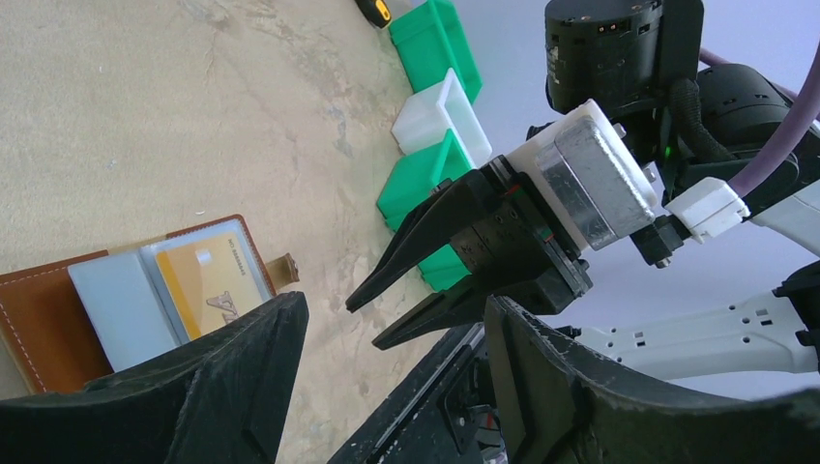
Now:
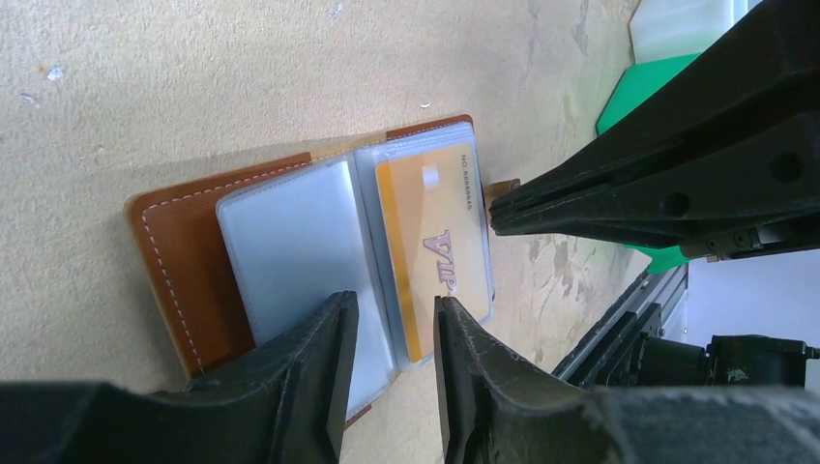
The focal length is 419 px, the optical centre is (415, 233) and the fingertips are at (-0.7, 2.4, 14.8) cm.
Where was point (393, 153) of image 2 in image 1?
[168, 245]
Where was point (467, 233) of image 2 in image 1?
[246, 292]
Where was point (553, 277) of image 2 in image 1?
[362, 323]
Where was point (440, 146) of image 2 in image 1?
[209, 236]
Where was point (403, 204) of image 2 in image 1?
[183, 276]
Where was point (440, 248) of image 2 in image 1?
[223, 305]
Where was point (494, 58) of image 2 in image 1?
[261, 173]
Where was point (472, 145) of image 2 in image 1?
[238, 233]
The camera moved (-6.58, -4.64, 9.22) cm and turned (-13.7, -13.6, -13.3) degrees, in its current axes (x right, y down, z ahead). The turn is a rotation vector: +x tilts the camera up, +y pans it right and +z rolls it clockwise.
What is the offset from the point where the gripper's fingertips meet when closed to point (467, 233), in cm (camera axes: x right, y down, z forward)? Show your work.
In image 1: (246, 292)
Lens distortion: small
Corrected for the turn = (246, 292) rotated by (13.7, 13.6, 13.3) degrees = (355, 164)
Disparity in x = 355 - 467 = -112 px
Pixels from centre = 355 - 415 = -60 px
Depth = (focal length * move right - pixels from centre * move ahead) / disparity = (419 * (-6.58) - (-60) * 9.22) / (-112) = (-2757.02 - (-553.2)) / (-112) = -2203.82 / (-112) = 19.7 cm
Right of the camera = (x - centre x) * depth / focal length = (467 - 415) * 19.7 / 419 = 2.4 cm
Down from the camera = (y - centre y) * depth / focal length = (233 - 233) * 19.7 / 419 = 0.0 cm
Offset = (right, down, depth) - fingertips = (2.4, 0.0, 19.7) - (-0.7, 2.4, 14.8) = (3.1, -2.4, 4.9) cm
Between the fingers? no
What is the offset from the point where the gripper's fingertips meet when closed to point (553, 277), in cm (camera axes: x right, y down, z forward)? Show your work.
In image 1: (362, 323)
Lens distortion: small
Corrected for the turn = (362, 323) rotated by (13.7, 13.6, 13.3) degrees = (454, 219)
Disparity in x = 454 - 553 = -99 px
Pixels from centre = 454 - 415 = 39 px
Depth = (focal length * move right - pixels from centre * move ahead) / disparity = (419 * (-6.58) - 39 * 9.22) / (-99) = (-2757.02 - 359.58) / (-99) = -3116.6 / (-99) = 31.5 cm
Right of the camera = (x - centre x) * depth / focal length = (553 - 415) * 31.5 / 419 = 10.4 cm
Down from the camera = (y - centre y) * depth / focal length = (277 - 233) * 31.5 / 419 = 3.3 cm
Offset = (right, down, depth) - fingertips = (10.4, 3.3, 31.5) - (-0.7, 2.4, 14.8) = (11.1, 0.9, 16.7) cm
Between the fingers? no
